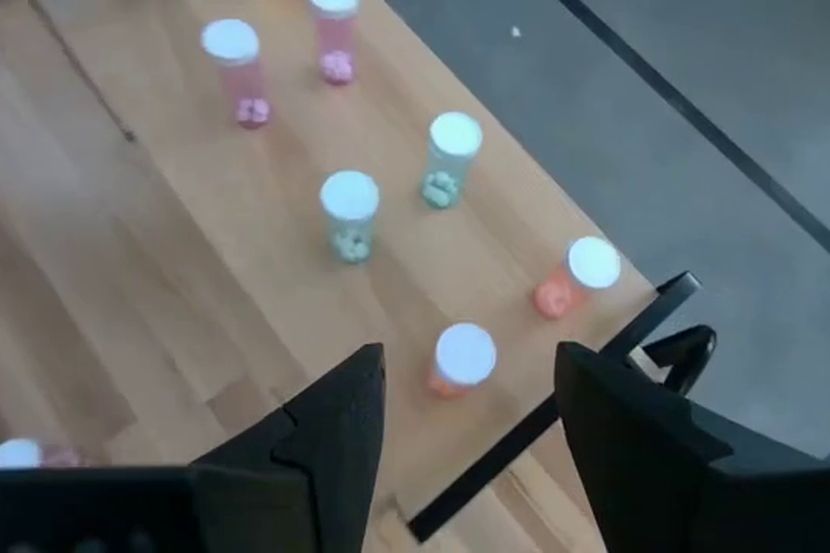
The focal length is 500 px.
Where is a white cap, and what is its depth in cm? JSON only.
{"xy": [463, 347], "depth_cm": 21.5}
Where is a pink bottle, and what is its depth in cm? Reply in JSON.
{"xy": [231, 45], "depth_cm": 25.7}
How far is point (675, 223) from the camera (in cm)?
153.1
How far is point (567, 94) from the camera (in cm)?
165.0
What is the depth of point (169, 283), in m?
0.419
